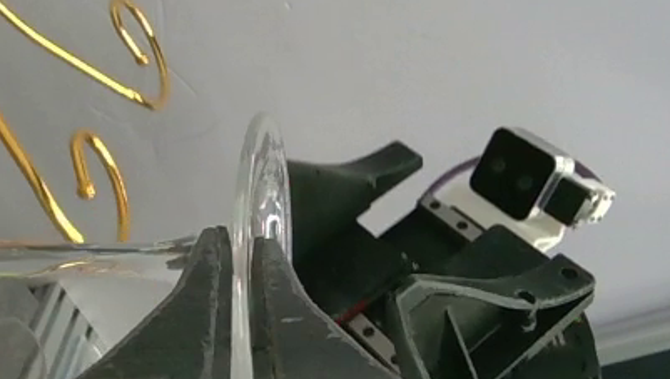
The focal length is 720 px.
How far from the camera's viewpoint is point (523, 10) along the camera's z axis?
0.64 m

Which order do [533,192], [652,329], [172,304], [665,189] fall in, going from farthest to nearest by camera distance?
[652,329] → [665,189] → [533,192] → [172,304]

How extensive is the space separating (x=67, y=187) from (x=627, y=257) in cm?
59.1

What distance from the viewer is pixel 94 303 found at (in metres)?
0.81

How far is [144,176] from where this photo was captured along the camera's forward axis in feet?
2.35

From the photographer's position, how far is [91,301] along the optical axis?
81.5 centimetres

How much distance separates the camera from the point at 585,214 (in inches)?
15.91

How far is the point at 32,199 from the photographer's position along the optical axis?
72.3 centimetres

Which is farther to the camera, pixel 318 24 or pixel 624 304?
pixel 624 304

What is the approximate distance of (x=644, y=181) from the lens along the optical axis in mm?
745

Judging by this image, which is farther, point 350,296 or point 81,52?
point 81,52

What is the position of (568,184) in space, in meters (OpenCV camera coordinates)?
(0.121, -0.003, 0.394)

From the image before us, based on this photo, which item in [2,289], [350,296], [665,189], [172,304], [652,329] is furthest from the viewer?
[652,329]

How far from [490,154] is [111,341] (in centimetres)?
59.5

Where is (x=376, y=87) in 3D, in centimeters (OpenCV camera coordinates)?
(3.7, -9.5, 67.5)

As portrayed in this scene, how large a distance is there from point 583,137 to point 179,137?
0.39 m

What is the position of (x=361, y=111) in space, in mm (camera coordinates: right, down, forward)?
(23, -75, 688)

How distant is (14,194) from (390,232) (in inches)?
18.72

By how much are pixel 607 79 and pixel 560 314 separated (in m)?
0.40

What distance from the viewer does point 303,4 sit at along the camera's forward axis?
2.059 feet

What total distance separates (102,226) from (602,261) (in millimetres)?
531

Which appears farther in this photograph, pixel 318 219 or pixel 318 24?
pixel 318 24

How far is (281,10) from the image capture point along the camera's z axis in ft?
2.07
